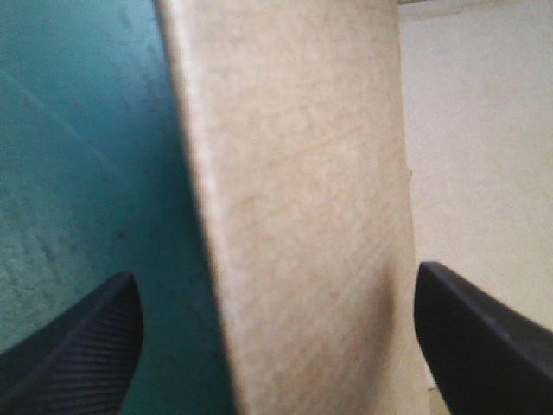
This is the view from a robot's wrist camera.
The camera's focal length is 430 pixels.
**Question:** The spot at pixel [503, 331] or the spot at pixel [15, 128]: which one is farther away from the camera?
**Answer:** The spot at pixel [15, 128].

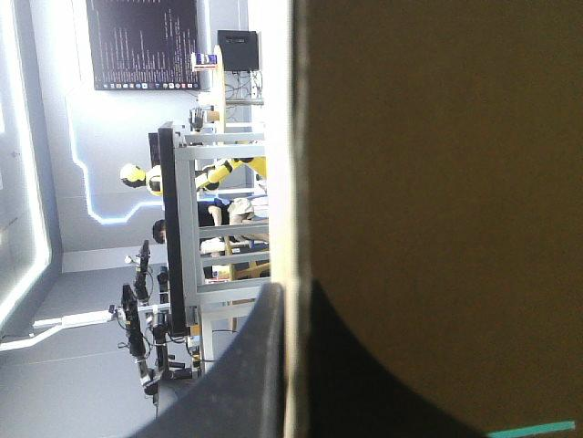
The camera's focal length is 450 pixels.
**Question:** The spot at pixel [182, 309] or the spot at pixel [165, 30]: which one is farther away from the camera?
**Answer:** The spot at pixel [165, 30].

